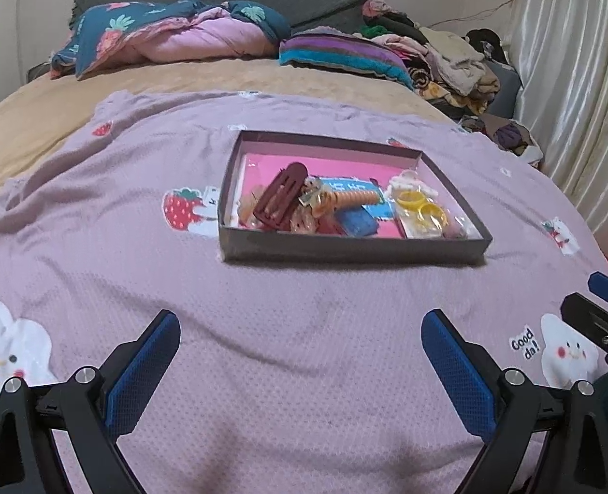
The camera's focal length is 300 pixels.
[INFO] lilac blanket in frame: 1
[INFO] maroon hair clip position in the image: column 279, row 202
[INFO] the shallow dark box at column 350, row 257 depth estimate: 28.4 cm
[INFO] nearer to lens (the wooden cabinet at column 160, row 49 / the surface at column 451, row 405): No wooden cabinet visible
